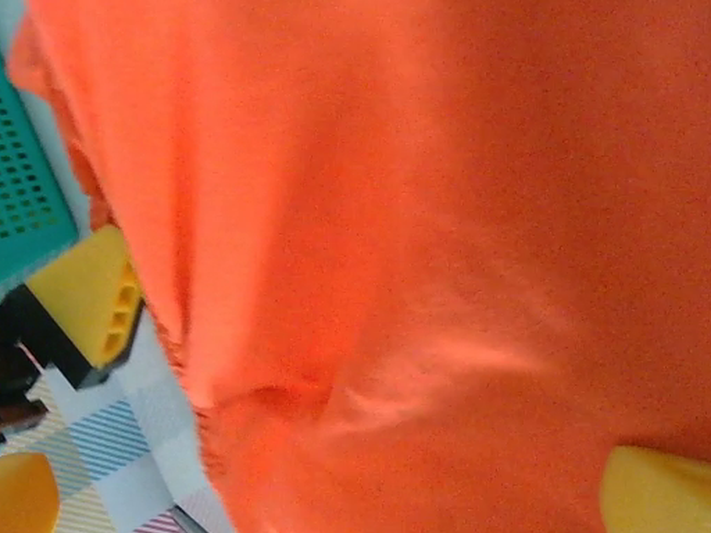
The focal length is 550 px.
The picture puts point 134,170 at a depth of 0.167 meters.
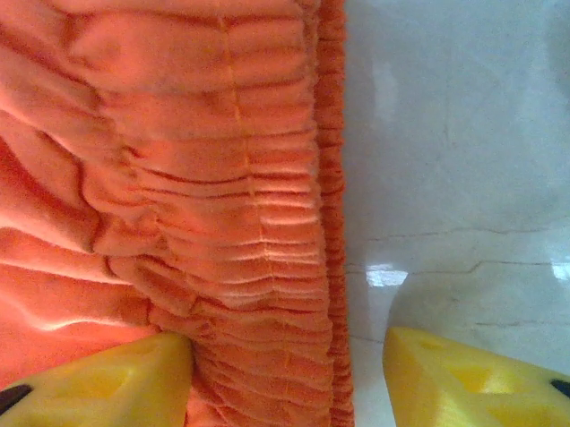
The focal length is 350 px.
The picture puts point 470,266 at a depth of 0.080 meters.
